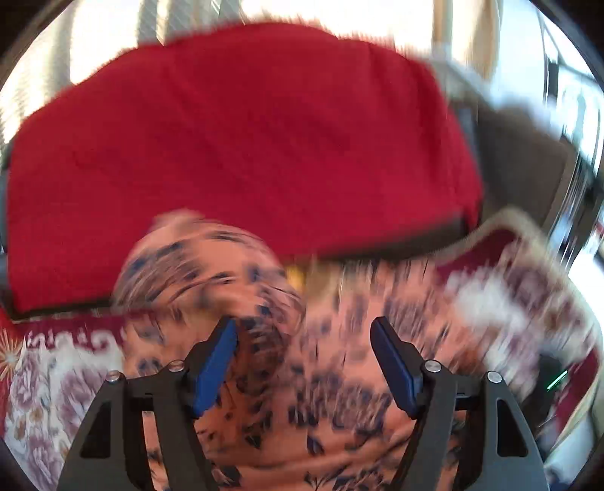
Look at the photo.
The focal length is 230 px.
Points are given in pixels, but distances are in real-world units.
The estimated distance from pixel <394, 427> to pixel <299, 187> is 326 mm.
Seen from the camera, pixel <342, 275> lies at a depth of 315 mm.
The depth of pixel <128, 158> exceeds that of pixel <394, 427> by 136 mm.
